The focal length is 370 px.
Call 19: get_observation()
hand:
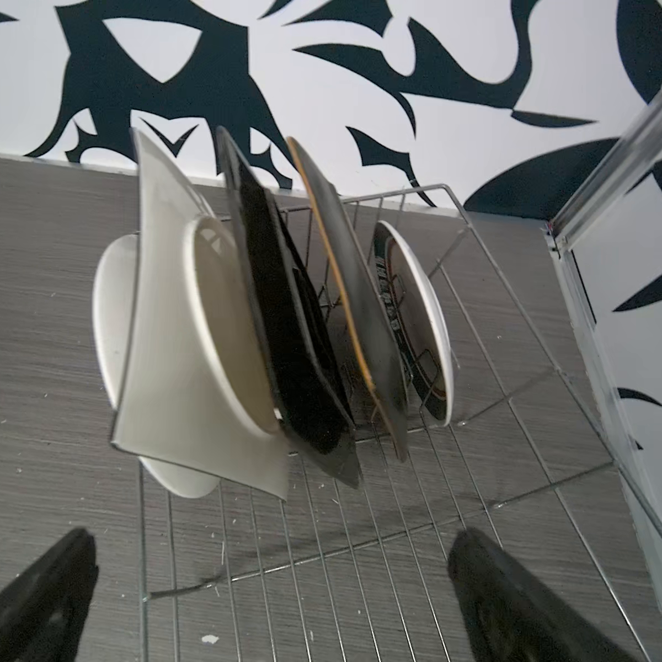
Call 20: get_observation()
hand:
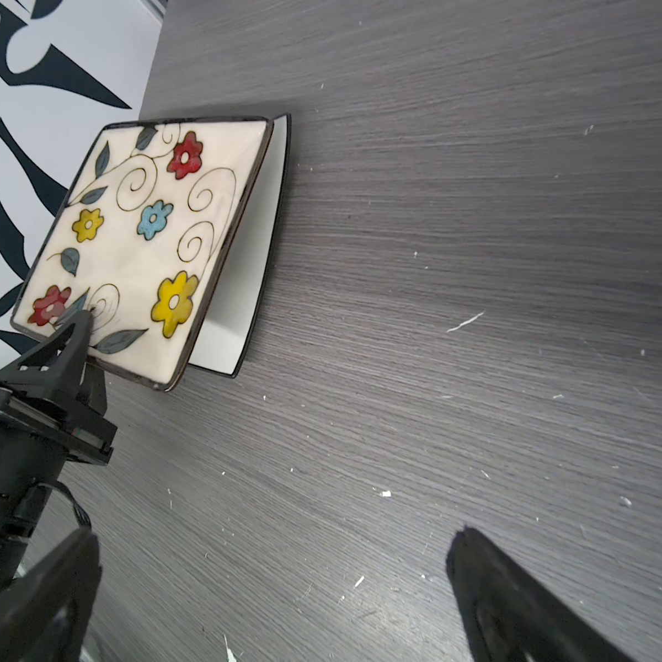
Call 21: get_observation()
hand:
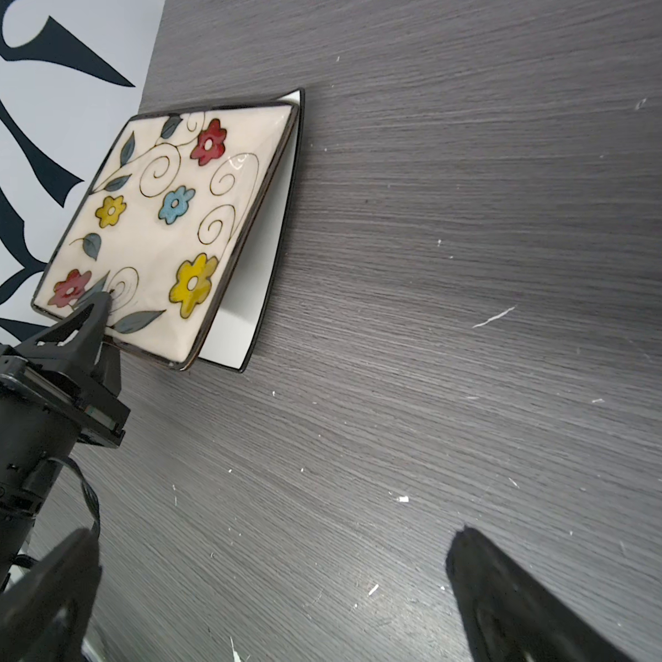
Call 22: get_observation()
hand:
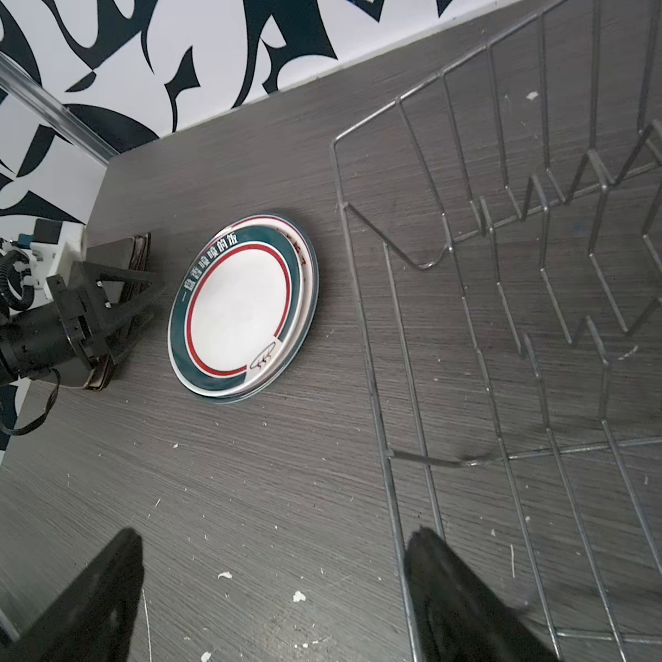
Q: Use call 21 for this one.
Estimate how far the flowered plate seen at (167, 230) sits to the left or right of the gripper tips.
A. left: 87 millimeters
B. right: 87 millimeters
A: A
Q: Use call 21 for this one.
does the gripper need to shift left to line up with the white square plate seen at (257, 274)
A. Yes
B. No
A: A
